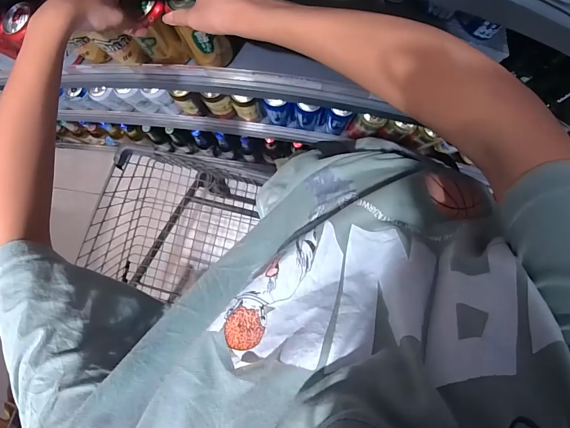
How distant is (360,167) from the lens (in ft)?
1.309

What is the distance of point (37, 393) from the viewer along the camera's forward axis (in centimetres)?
20.0

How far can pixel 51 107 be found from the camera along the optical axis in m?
0.303

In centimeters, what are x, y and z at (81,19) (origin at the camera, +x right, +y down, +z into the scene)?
(-19.4, -20.2, 30.4)

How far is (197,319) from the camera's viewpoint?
0.905 ft

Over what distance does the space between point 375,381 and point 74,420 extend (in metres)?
0.186

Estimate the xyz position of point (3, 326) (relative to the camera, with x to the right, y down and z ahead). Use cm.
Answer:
(-21.8, 8.6, 22.8)

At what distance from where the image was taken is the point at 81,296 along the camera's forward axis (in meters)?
0.265

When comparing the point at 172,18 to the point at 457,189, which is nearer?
the point at 457,189

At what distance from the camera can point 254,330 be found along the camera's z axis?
231 mm

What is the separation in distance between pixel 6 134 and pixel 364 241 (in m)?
0.320

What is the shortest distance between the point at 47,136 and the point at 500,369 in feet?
1.273

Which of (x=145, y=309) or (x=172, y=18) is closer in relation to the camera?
(x=145, y=309)

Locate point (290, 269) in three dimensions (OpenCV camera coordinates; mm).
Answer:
(4, 37, 254)

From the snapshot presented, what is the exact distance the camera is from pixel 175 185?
98.2cm

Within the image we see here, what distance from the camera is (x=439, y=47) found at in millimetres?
223

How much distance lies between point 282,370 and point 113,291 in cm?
17.8

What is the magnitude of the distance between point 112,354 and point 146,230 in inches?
31.17

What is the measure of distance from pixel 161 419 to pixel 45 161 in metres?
0.256

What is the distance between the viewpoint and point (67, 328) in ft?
0.781
